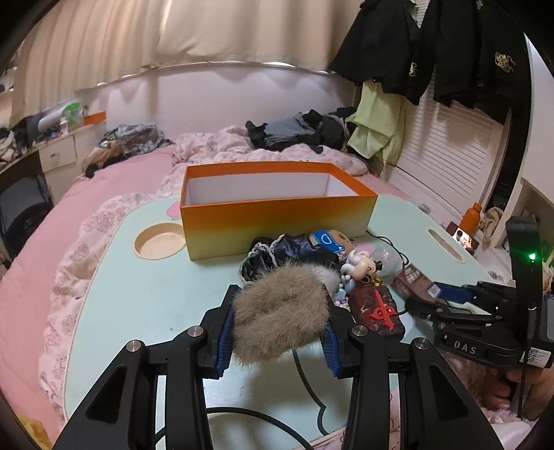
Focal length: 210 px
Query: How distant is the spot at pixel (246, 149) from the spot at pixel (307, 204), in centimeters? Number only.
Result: 87.6
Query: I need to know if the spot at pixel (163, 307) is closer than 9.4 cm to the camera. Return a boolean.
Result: false
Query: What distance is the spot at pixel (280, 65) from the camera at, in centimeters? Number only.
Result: 106.4
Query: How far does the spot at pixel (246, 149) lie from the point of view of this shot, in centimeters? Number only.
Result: 98.6
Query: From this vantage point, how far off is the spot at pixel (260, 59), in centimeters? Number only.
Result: 100.4
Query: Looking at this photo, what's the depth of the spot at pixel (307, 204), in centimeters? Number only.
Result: 22.3
